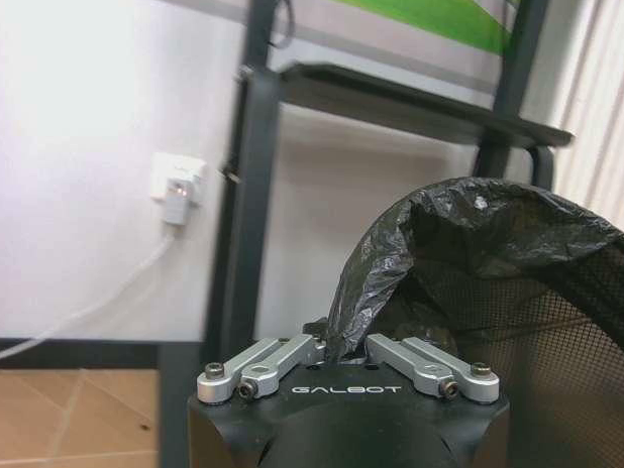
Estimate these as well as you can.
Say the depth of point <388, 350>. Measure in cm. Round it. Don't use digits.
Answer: seventeen centimetres
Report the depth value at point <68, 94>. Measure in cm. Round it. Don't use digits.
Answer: sixty-six centimetres
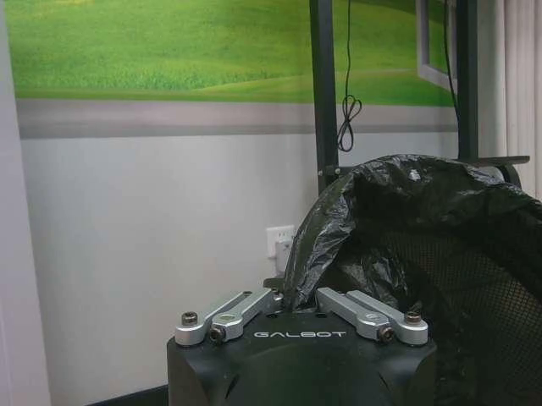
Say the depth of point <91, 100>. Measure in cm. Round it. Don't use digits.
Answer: seventy-five centimetres
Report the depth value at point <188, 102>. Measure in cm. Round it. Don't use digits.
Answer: eighty-three centimetres
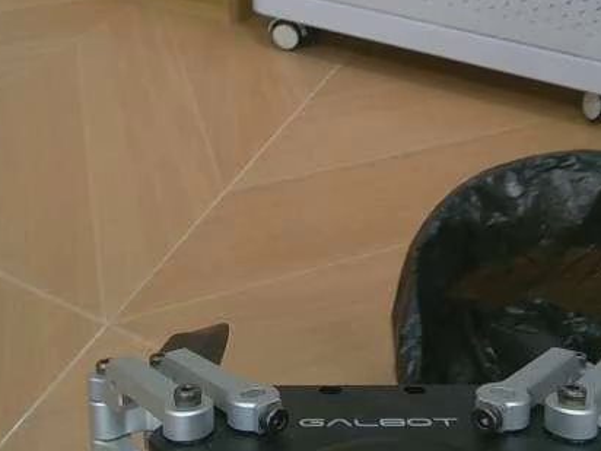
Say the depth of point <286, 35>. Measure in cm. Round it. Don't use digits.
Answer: eighty-five centimetres
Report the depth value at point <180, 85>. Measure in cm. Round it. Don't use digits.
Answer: eighty-one centimetres
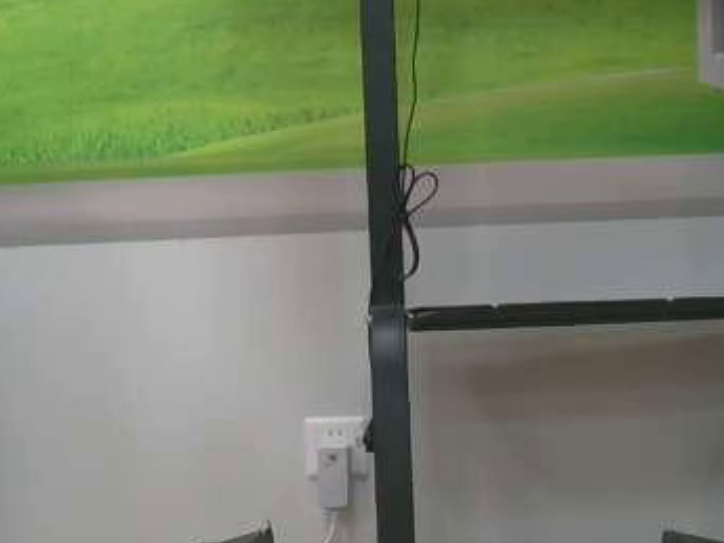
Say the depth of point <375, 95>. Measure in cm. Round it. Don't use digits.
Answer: one hundred one centimetres
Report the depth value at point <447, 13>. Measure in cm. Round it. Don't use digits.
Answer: one hundred fourteen centimetres
